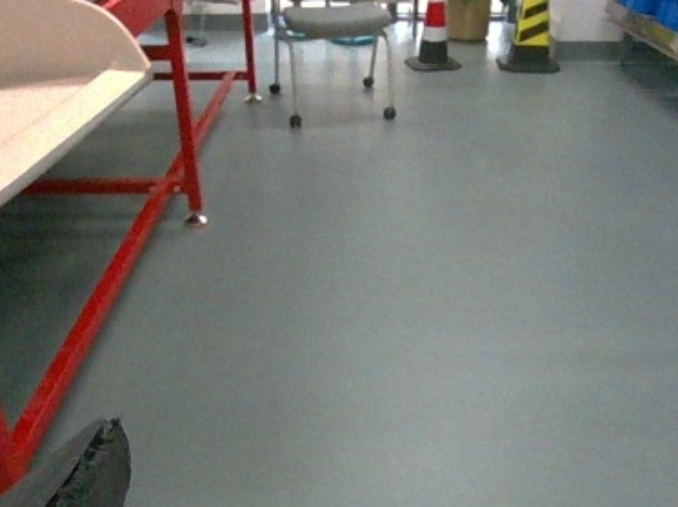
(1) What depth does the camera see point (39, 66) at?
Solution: 378 mm
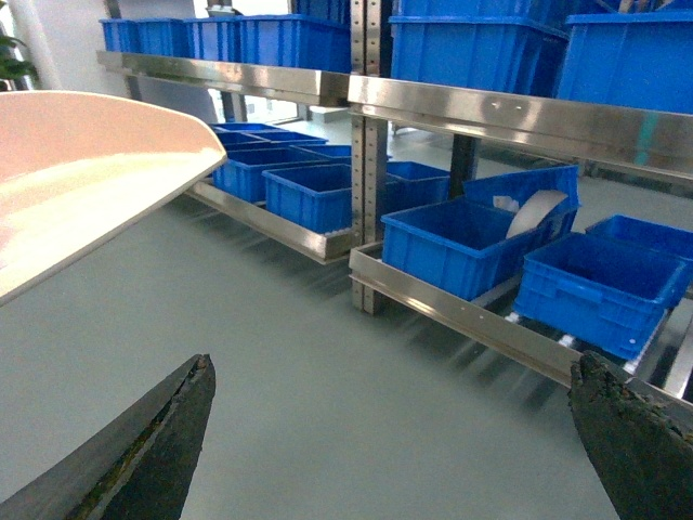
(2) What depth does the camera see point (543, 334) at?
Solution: 1194 mm
